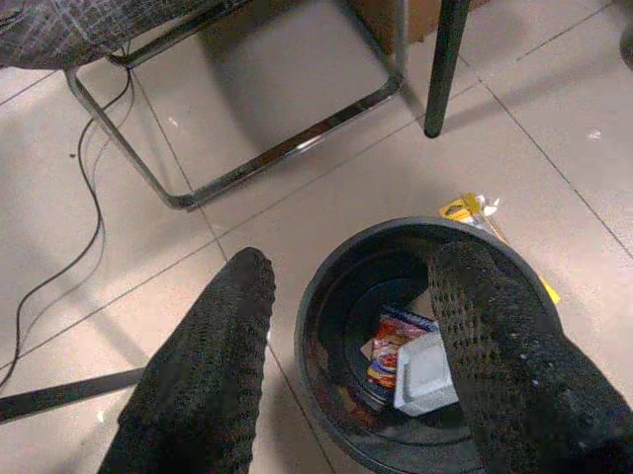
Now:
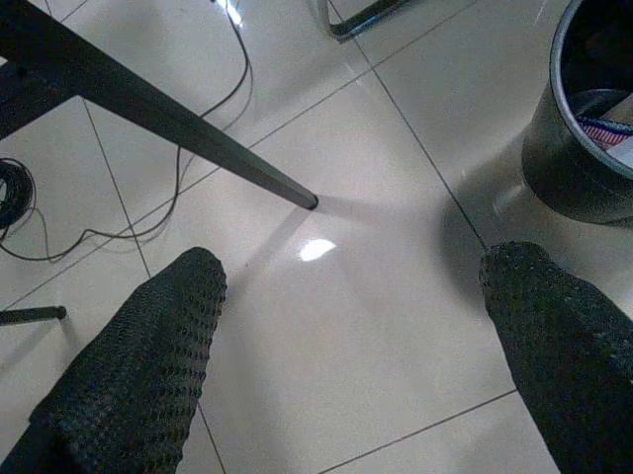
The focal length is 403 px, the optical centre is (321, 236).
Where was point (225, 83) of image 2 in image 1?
[76, 241]
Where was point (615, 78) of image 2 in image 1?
[413, 276]
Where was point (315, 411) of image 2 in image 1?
out of view
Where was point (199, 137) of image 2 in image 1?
out of view
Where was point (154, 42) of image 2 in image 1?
[8, 192]
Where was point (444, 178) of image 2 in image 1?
[276, 354]
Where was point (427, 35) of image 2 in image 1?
[265, 212]
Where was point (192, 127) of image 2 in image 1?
out of view
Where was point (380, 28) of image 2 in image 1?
[224, 200]
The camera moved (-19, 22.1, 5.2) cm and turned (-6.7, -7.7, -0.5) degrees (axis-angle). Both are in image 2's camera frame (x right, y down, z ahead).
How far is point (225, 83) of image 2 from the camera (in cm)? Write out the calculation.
Match in image 1: (76, 241)
Lens distortion: small
Without the rotation = (76, 241) rotated by (6.7, 7.7, 0.5) degrees = (144, 193)
Shift in y = 193 - 83 = 110 px
Pixels from centre = 193 - 236 = -43 px
Depth = (focal length * move down - pixels from centre * move ahead) / shift = (403 * 22.1 - (-43) * 5.2) / 110 = (8906.3 - (-223.6)) / 110 = 9129.9 / 110 = 83.0 cm
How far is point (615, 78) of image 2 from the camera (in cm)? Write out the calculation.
Match in image 1: (413, 276)
Lens distortion: small
Without the rotation = (413, 276) rotated by (6.7, 7.7, 0.5) degrees = (471, 230)
Shift in y = 230 - 78 = 152 px
Pixels from centre = 230 - 236 = -6 px
Depth = (focal length * move down - pixels from centre * move ahead) / shift = (403 * 22.1 - (-6) * 5.2) / 152 = (8906.3 - (-31.2)) / 152 = 8937.5 / 152 = 58.8 cm
